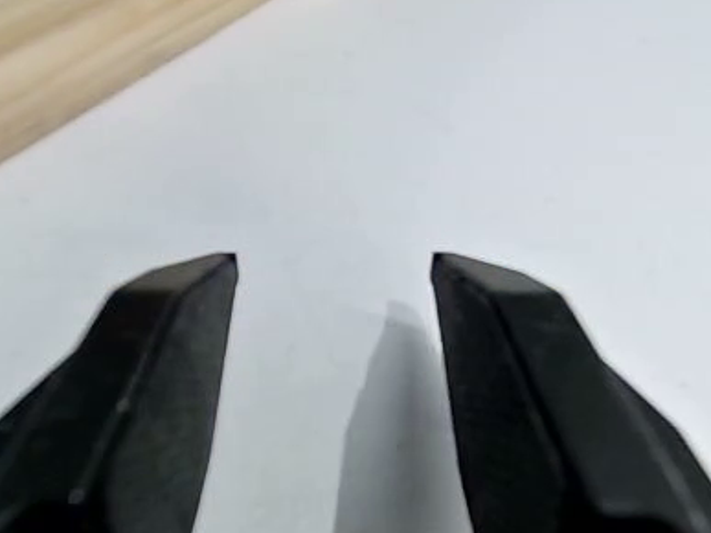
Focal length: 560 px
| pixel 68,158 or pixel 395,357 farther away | pixel 68,158 |
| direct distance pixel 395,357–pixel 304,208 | 1.5 inches |
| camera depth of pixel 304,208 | 4.7 inches |
